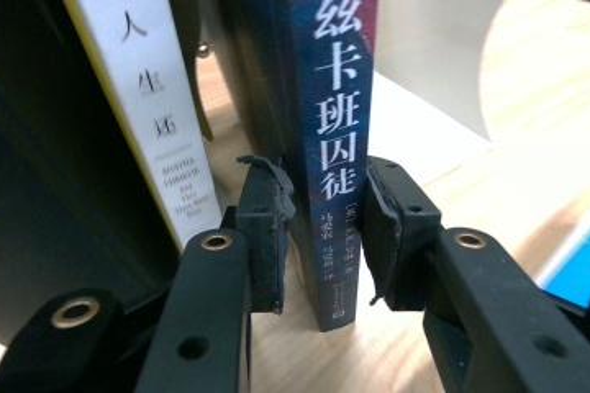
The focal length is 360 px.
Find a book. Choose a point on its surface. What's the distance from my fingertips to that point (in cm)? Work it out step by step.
Where the fingertips would meet: pixel (332, 217), depth ≈ 11.2 cm
Book: pixel (127, 28), depth ≈ 5.9 cm
Ahead = object depth - fingertip depth = 5.9 - 11.2 = -5.3 cm
Right of the fingertips ≈ -3.9 cm
Down from the fingertips ≈ -3.5 cm
Distance = √(ahead² + right² + down²) = √((-5.3)² + (-3.9)² + (-3.5)²) = 7.5 cm
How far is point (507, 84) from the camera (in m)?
0.27
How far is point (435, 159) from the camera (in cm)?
21.2
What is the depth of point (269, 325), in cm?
14.9
